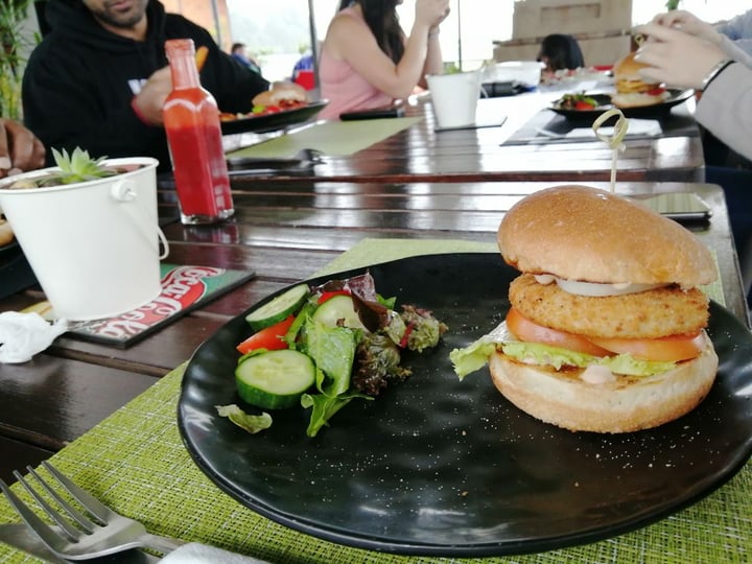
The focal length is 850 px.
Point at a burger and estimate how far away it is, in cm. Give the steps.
Pixel: (598, 313)
Opposite edges: (563, 186), (632, 430)
Size in pixels = sqrt((632 - 563)^2 + (430 - 186)^2) = 254 px
True size: about 14.0 cm
Depth = focal length * true size / size in pixels = 850 * 14.0 / 254 = 46.9 cm
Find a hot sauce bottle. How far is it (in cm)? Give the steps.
Pixel: (194, 141)
Opposite edges: (178, 41), (209, 222)
Size in pixels = sqrt((209 - 178)^2 + (222 - 41)^2) = 184 px
True size: about 16.6 cm
Depth = focal length * true size / size in pixels = 850 * 16.6 / 184 = 76.7 cm
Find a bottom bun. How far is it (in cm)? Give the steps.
Pixel: (604, 397)
Opposite edges: (499, 391), (706, 393)
Size in pixels = sqrt((706 - 499)^2 + (393 - 391)^2) = 207 px
True size: about 11.0 cm
Depth = focal length * true size / size in pixels = 850 * 11.0 / 207 = 45.2 cm
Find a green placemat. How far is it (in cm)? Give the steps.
Pixel: (327, 138)
Opposite edges: (227, 157), (419, 119)
Size in pixels = sqrt((419 - 227)^2 + (157 - 119)^2) = 196 px
True size: about 28.4 cm
Depth = focal length * true size / size in pixels = 850 * 28.4 / 196 = 123.2 cm
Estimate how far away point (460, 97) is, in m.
1.17
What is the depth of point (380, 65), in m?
1.57
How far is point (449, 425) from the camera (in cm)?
45.7
